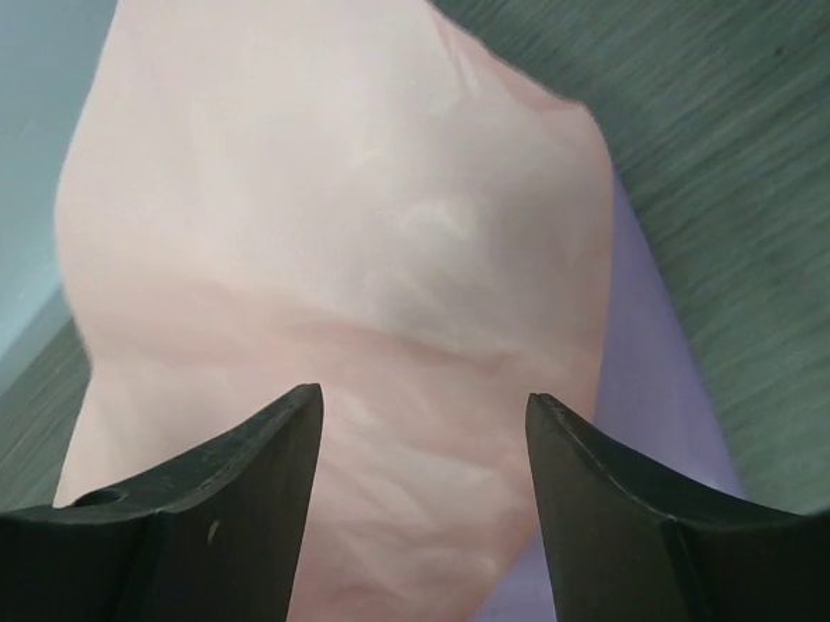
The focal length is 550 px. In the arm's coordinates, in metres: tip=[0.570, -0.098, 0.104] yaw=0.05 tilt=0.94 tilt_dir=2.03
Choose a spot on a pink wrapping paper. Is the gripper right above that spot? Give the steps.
Pink wrapping paper: pixel (312, 190)
Going straight down, the gripper lands at: (511, 378)
Gap right in the picture ≈ -0.086 m
Gap up in the picture ≈ 0.077 m
Picture right, in the arm's axes = (cos(yaw), sin(yaw)) = (cos(0.05), sin(0.05)) = (0.999, 0.050)
Picture up, in the arm's axes = (-sin(yaw), cos(yaw)) = (-0.050, 0.999)
Move = gap right · picture right + gap up · picture up = -0.086 · (0.999, 0.050) + 0.077 · (-0.050, 0.999) = (-0.090, 0.073) m
New position = tip + move = (0.570, -0.098) + (-0.090, 0.073) = (0.480, -0.025) m
Length of the move = √((-0.090)² + 0.073²) = 0.116 m
Lined up (within 0.02 m)? 0.116 ≥ 0.02, so no
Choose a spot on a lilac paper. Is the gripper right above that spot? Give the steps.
Lilac paper: pixel (656, 410)
Going straight down, the gripper lands at: (511, 378)
Gap right in the picture ≈ 0.051 m
Gap up in the picture ≈ -0.010 m
Picture right, in the arm's axes = (cos(yaw), sin(yaw)) = (cos(0.05), sin(0.05)) = (0.999, 0.050)
Picture up, in the arm's axes = (-sin(yaw), cos(yaw)) = (-0.050, 0.999)
Move = gap right · picture right + gap up · picture up = 0.051 · (0.999, 0.050) + (-0.010) · (-0.050, 0.999) = (0.051, -0.007) m
New position = tip + move = (0.570, -0.098) + (0.051, -0.007) = (0.621, -0.105) m
Length of the move = √(0.051² + (-0.007)²) = 0.051 m
Lined up (within 0.02 m)? 0.051 ≥ 0.02, so no
